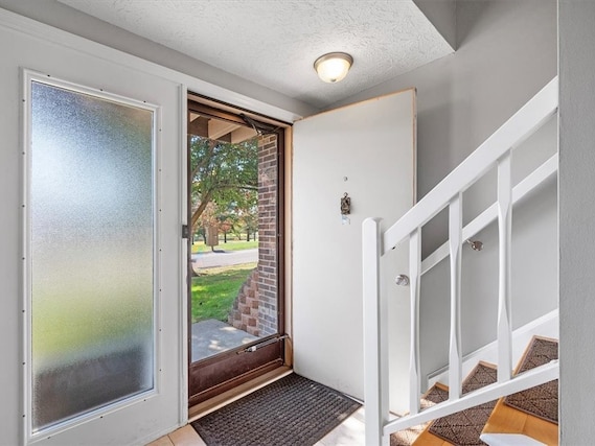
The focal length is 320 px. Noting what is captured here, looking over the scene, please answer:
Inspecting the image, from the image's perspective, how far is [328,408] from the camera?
6.99 ft

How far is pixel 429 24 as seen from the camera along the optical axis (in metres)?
1.76

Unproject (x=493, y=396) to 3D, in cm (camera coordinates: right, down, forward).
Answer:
(64, 57, 107)

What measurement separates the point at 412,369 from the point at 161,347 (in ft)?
4.52

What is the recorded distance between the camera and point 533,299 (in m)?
1.80

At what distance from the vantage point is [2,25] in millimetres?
1283

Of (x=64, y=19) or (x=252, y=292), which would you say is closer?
(x=64, y=19)

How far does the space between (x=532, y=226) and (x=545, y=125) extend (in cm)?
54

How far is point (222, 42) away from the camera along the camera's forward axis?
1.81 m

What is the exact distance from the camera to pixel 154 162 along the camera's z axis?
1.77 metres

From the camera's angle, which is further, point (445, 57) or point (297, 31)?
point (445, 57)

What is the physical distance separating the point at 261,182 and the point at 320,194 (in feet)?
1.66

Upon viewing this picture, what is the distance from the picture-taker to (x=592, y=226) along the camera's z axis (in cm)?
80

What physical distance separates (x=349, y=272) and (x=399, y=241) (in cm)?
108

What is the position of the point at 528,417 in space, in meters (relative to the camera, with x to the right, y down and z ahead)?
(0.88, 0.74, 1.25)

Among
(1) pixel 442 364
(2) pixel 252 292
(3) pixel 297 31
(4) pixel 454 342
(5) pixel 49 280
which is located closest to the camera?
(4) pixel 454 342

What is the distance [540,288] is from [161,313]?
2113 mm

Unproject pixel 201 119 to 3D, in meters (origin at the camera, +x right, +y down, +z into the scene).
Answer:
(-0.67, -0.72, 2.16)

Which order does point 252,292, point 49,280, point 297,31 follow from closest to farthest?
point 49,280, point 297,31, point 252,292

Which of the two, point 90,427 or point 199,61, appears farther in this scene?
point 199,61

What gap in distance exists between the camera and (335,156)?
234 centimetres

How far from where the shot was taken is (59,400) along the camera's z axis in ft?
4.84

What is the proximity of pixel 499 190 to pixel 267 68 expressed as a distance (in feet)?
5.44
